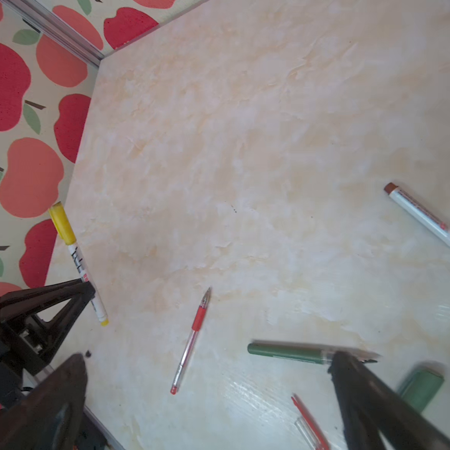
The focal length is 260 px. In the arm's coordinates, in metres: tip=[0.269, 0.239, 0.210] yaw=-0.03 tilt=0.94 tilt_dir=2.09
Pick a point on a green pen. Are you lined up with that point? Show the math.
Green pen: at (308, 354)
Where the gripper would land, going straight down: (326, 326)
Offset right in the picture ~ -0.016 m
Offset up in the picture ~ -0.023 m
Picture right, in the arm's axes = (cos(yaw), sin(yaw)) = (cos(-0.03), sin(-0.03)) = (1.000, -0.030)
Picture up, in the arm's axes = (-sin(yaw), cos(yaw)) = (0.030, 1.000)
Move = offset right * picture right + offset up * picture up = -0.016 * (1.000, -0.030) + (-0.023) * (0.030, 1.000) = (-0.017, -0.023) m
Goal = tip + move = (0.269, 0.239) + (-0.017, -0.023) = (0.252, 0.216) m
Distance to move = sqrt((-0.017)**2 + (-0.023)**2) = 0.029 m
Lined up (within 0.02 m)? 0.029 >= 0.02, so no
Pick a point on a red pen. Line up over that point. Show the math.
Red pen: at (206, 298)
Where the gripper would land, going straight down: (326, 326)
Offset right in the picture ~ -0.144 m
Offset up in the picture ~ 0.028 m
Picture right, in the arm's axes = (cos(yaw), sin(yaw)) = (cos(-0.03), sin(-0.03)) = (1.000, -0.030)
Picture up, in the arm's axes = (-sin(yaw), cos(yaw)) = (0.030, 1.000)
Move = offset right * picture right + offset up * picture up = -0.144 * (1.000, -0.030) + 0.028 * (0.030, 1.000) = (-0.143, 0.032) m
Goal = tip + move = (0.269, 0.239) + (-0.143, 0.032) = (0.126, 0.271) m
Distance to move = sqrt((-0.143)**2 + 0.032**2) = 0.147 m
Lined up already (within 0.02 m)? 0.147 >= 0.02, so no
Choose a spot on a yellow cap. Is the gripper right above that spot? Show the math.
Yellow cap: at (57, 213)
Where the gripper would land, going straight down: (326, 326)
Offset right in the picture ~ -0.191 m
Offset up in the picture ~ 0.098 m
Picture right, in the arm's axes = (cos(yaw), sin(yaw)) = (cos(-0.03), sin(-0.03)) = (1.000, -0.030)
Picture up, in the arm's axes = (-sin(yaw), cos(yaw)) = (0.030, 1.000)
Move = offset right * picture right + offset up * picture up = -0.191 * (1.000, -0.030) + 0.098 * (0.030, 1.000) = (-0.188, 0.104) m
Goal = tip + move = (0.269, 0.239) + (-0.188, 0.104) = (0.081, 0.343) m
Distance to move = sqrt((-0.188)**2 + 0.104**2) = 0.215 m
Lined up (within 0.02 m)? 0.215 >= 0.02, so no
